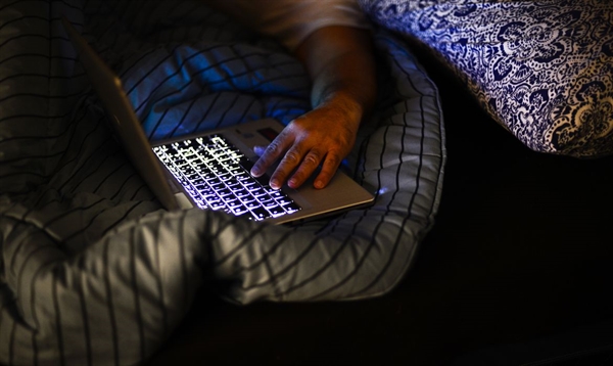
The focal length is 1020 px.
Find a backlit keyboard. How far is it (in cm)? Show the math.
Position in the image: (223, 178)
Opposite edges: (159, 145), (290, 213)
Size in pixels = √((290 − 159)² + (213 − 145)²) = 148 px
Actual size ≈ 15.5 cm
Depth = focal length × actual size / size in pixels = 1020 × 15.5 / 148 = 106.8 cm
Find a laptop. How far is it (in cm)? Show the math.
Position in the image: (213, 162)
Opposite edges: (62, 20), (366, 204)
Size in pixels = √((366 − 62)² + (204 − 20)²) = 355 px
Actual size ≈ 36.2 cm
Depth = focal length × actual size / size in pixels = 1020 × 36.2 / 355 = 104.0 cm
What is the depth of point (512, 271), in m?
0.995
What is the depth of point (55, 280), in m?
0.858
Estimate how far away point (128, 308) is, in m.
0.862
